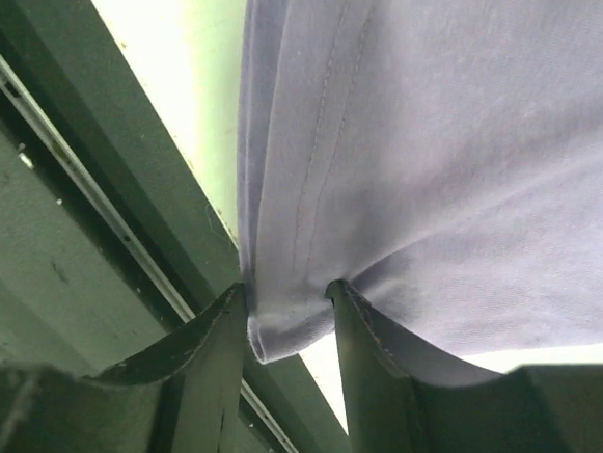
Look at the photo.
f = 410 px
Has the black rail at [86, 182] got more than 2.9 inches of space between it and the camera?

yep

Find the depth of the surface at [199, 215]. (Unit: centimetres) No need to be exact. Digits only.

13

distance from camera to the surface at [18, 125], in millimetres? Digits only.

103

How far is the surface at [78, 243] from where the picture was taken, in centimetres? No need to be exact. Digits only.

12

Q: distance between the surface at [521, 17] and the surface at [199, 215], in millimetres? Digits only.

105

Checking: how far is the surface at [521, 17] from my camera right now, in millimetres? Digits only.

109

